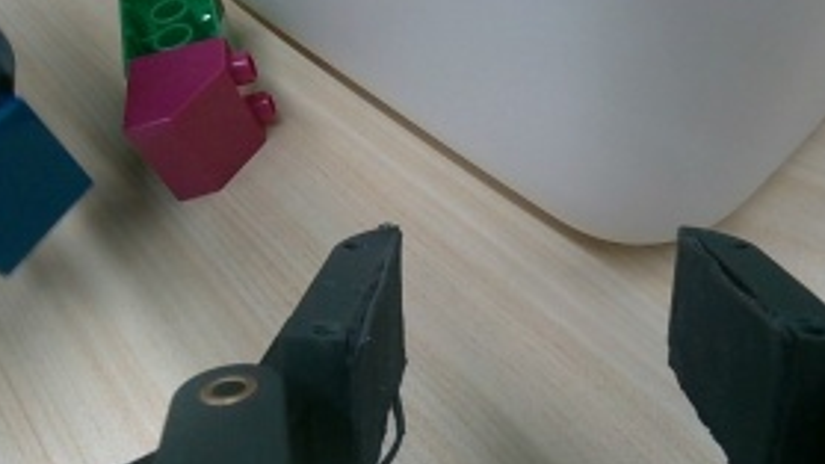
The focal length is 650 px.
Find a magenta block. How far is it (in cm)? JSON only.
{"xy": [196, 122], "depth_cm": 18.0}
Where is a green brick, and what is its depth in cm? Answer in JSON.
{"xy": [172, 7], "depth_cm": 22.2}
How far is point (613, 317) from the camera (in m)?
0.16
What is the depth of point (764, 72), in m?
0.11
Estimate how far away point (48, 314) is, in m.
0.18
